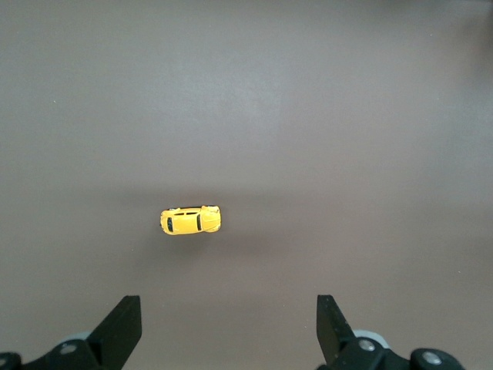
> depth of the yellow beetle car at (196, 219)
Measure in centimetres. Leave out the unit.
51.5
> lateral delta fingertips to the yellow beetle car at (196, 219)
Measure in centimetres. Leave out the unit. Use signs: + is right.
-8.1
